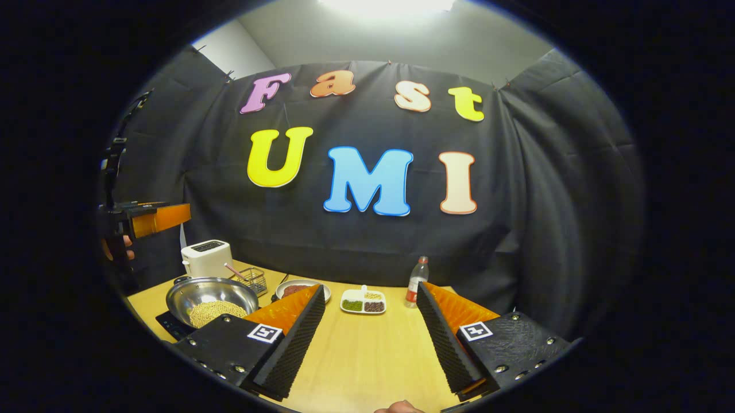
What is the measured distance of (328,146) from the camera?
736mm

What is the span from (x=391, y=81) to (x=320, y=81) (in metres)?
0.378

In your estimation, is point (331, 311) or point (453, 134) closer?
point (331, 311)

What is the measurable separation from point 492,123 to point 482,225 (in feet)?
1.987

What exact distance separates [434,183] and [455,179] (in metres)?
0.102

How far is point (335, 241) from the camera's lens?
0.740 m

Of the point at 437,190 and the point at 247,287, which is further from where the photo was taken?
the point at 437,190

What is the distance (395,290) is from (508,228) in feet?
1.924

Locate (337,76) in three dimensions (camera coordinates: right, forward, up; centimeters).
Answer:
(-16.7, 73.5, 83.2)

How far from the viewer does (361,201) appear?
2.412ft

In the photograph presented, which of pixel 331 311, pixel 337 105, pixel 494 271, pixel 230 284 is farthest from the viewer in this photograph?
pixel 337 105

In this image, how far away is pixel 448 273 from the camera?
0.709 metres

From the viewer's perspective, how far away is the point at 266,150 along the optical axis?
2.341ft

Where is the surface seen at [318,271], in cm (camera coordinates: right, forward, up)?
(-21.5, 74.3, -29.6)

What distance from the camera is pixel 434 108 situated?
2.371 feet

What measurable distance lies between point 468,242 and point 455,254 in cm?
8.1

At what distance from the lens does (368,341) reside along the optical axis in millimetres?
384

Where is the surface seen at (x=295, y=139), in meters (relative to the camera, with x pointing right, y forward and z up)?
(-0.328, 0.725, 0.366)

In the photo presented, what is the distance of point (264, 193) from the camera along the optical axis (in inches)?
28.92

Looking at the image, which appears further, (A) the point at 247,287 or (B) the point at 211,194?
(B) the point at 211,194

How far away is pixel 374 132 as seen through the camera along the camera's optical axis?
733mm

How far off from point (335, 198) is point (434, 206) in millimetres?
406

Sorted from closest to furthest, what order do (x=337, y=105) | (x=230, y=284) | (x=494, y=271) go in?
(x=230, y=284)
(x=494, y=271)
(x=337, y=105)
